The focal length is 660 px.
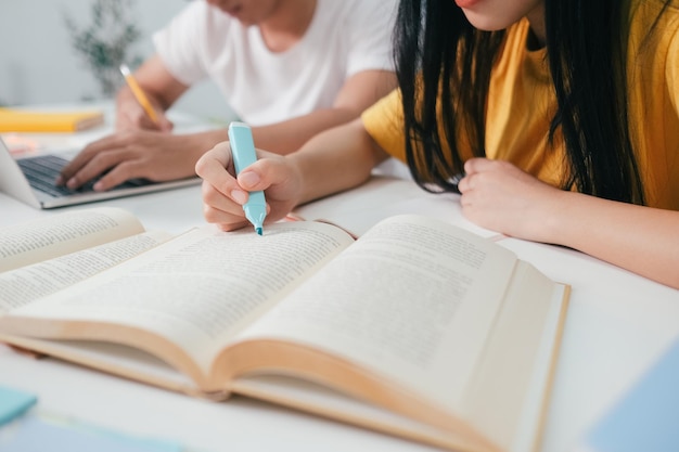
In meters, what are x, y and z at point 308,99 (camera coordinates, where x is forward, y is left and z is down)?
(1.41, 0.07, -0.27)

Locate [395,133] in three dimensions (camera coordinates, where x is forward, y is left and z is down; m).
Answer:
(0.95, -0.08, -0.13)

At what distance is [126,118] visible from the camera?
4.29 ft

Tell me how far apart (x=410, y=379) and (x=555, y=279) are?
29 cm

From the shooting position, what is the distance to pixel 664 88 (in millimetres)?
700

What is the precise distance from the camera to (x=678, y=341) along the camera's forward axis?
0.42 m

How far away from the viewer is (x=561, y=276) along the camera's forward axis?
59 cm

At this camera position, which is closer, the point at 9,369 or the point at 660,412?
the point at 660,412

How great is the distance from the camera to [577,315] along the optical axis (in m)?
0.50

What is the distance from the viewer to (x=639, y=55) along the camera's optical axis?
0.69 metres

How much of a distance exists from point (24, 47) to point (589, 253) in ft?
8.49

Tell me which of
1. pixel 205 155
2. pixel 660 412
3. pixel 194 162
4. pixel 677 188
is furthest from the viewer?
pixel 194 162

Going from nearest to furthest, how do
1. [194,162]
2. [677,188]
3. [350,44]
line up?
1. [677,188]
2. [194,162]
3. [350,44]

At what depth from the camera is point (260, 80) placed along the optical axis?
4.85 ft

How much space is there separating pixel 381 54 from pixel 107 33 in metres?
1.64

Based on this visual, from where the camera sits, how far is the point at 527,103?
86 cm

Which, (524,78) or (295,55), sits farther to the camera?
(295,55)

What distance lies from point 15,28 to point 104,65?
394mm

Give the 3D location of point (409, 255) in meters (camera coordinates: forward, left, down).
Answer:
(0.48, -0.05, 0.02)

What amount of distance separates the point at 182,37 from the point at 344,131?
2.35ft

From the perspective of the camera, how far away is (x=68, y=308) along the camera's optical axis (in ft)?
1.42

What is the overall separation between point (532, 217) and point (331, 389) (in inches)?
14.9

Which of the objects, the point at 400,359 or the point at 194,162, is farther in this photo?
the point at 194,162
